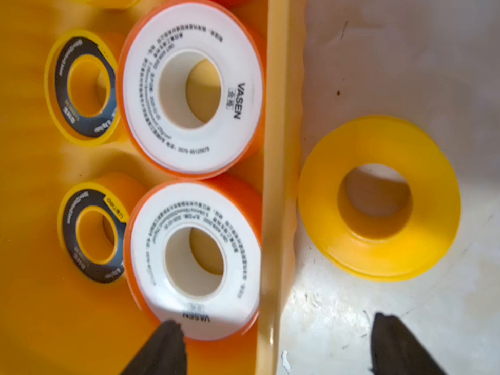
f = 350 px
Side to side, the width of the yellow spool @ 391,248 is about 5.7 cm.
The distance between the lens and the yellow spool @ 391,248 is 12.9 cm.
